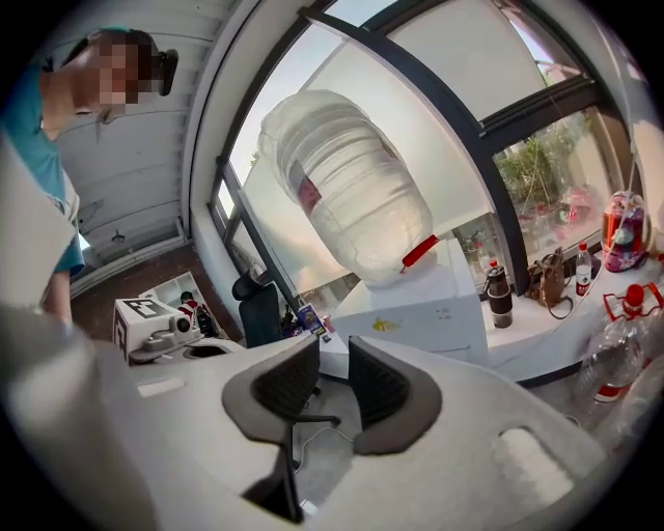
Question: Estimate how far the spot at (245, 206) lies from the spot at (354, 205) in the physical scene.
Answer: Roughly 1.52 m.

Question: Is the spot at (354, 205) or the spot at (253, 147) the nearer one?
Answer: The spot at (354, 205).

Question: the depth at the spot at (245, 206)?
Answer: Roughly 1.39 m.

Question: I need to know which is nearer the camera, the spot at (429, 314) or the spot at (217, 220).
Answer: The spot at (429, 314).

Question: what is distance of the spot at (228, 142) to the camera
Answer: Roughly 1.22 m.

Question: Work out how far the spot at (236, 246) is from the camera's viewpoint.
Answer: Roughly 2.03 m.

